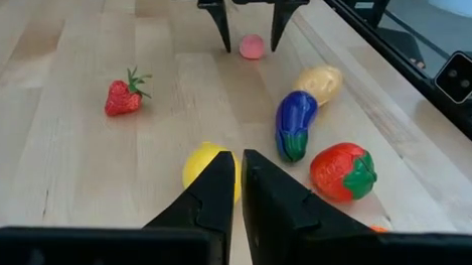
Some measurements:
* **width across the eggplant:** 0.028 m
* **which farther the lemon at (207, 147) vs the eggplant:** The eggplant
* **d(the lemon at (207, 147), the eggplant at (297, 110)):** 0.098 m
